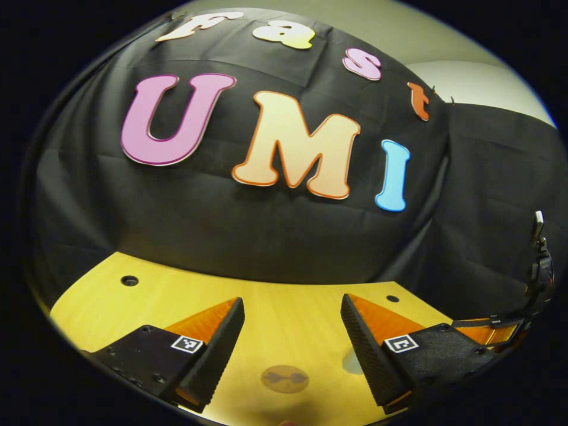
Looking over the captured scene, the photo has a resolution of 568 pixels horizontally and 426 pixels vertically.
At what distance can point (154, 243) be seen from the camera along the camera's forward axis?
0.462 meters

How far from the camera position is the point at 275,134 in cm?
46.7

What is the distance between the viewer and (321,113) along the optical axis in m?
0.487

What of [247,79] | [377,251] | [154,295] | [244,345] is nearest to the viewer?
[244,345]

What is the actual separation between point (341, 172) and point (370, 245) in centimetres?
33.7

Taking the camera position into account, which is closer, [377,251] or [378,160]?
[378,160]

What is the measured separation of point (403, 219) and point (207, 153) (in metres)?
0.756

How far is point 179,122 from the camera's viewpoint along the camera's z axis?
0.382 m

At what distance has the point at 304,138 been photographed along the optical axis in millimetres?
490

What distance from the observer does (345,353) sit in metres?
0.295

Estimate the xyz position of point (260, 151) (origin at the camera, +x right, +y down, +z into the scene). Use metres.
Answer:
(-0.064, -0.182, 0.470)

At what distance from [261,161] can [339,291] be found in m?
0.558

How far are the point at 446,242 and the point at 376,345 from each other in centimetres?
93.7

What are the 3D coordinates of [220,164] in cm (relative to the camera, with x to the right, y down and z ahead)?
(-16.5, -14.1, 45.5)

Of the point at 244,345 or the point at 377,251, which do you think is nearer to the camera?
the point at 244,345

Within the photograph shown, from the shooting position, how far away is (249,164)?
0.472m

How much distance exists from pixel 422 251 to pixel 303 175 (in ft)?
2.466

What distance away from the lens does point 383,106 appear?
1.763 ft

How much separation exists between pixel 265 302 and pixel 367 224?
0.450 meters

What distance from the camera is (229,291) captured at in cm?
48.6

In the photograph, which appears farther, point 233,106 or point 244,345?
point 233,106

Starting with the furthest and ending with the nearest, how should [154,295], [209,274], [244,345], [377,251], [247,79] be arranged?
[377,251] → [209,274] → [247,79] → [154,295] → [244,345]

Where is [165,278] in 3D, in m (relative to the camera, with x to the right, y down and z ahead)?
(-0.345, 0.211, 0.440)
